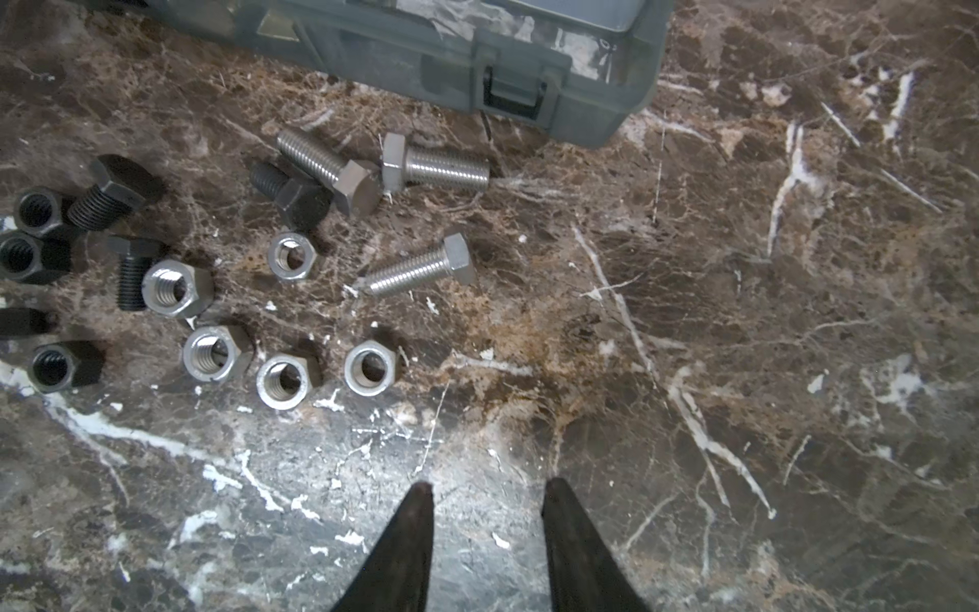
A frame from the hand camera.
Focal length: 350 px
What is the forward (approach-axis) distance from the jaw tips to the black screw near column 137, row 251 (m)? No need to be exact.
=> 0.09 meters
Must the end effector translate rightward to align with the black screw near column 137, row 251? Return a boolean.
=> false
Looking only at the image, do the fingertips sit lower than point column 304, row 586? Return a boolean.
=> false
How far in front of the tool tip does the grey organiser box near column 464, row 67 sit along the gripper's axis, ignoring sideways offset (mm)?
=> 101 millimeters
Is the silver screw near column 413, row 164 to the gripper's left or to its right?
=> left
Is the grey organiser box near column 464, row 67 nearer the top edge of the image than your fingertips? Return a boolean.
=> true
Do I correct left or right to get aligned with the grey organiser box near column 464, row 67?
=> left
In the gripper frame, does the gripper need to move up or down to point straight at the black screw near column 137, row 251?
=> up
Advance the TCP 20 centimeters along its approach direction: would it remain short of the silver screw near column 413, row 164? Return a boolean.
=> false
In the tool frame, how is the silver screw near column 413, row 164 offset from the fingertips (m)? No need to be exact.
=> 0.04 meters left, 0.07 meters up, 0.11 meters forward
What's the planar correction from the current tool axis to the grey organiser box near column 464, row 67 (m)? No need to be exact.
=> 0.01 meters left, 0.11 meters up
